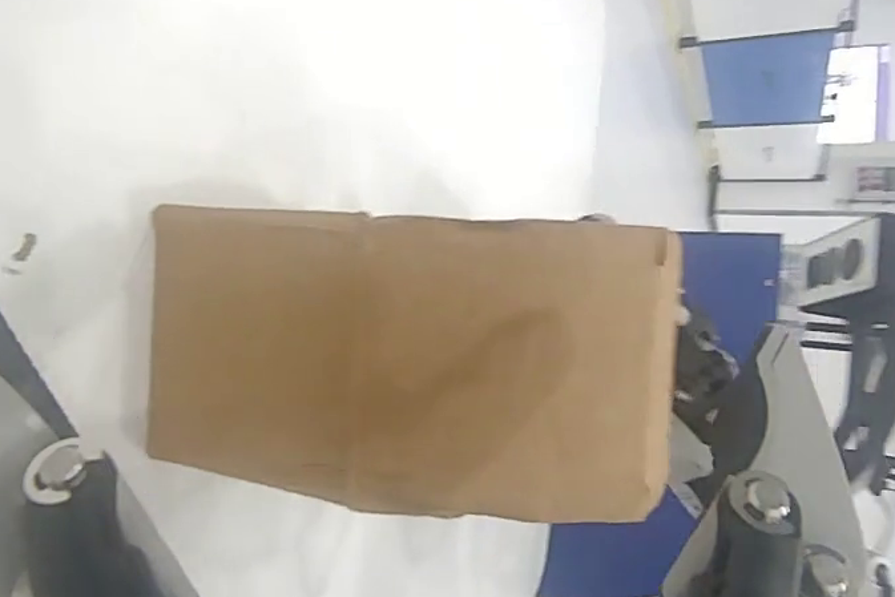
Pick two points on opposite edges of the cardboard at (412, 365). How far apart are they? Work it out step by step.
Actual span ≈ 7.5 cm
Edges: (407, 511), (418, 218)
Apparent span = √((418 − 407)² + (511 − 218)²) = 293 px
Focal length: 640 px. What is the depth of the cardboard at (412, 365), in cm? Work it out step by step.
Distance from the camera = focal length × actual span ÷ apparent span = 640 × 7.5 ÷ 293 = 16.4 cm
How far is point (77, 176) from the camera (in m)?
0.172
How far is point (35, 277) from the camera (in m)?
0.163
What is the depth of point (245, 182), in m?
0.229
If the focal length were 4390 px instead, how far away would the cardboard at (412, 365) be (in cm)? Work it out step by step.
Distance from the camera = focal length × actual span ÷ apparent span = 4390 × 7.5 ÷ 293 = 112.4 cm
